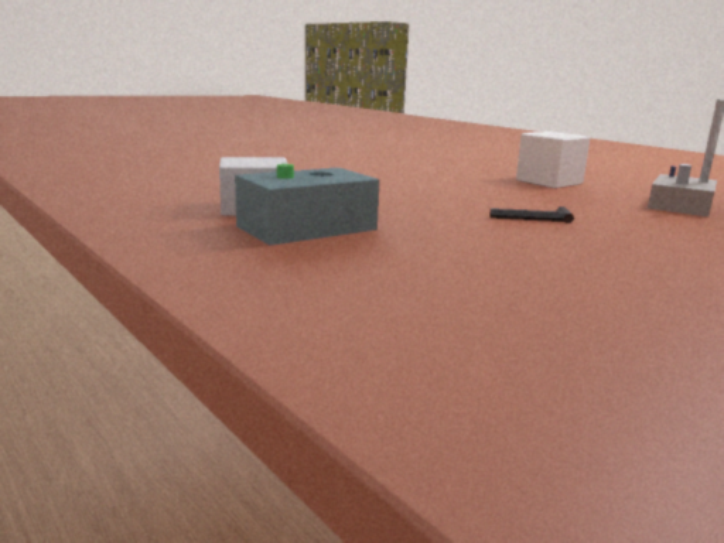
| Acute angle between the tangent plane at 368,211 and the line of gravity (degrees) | 0° |
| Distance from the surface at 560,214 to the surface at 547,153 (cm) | 14.5 cm |
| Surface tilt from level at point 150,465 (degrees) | 0° |
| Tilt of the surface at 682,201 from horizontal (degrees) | 90° |
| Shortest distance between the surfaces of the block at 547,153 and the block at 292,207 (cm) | 23.6 cm |
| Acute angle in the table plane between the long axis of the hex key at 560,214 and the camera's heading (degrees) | 87° |
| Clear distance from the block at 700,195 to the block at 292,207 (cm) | 24.7 cm |
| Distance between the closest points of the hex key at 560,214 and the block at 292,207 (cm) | 9.5 cm |
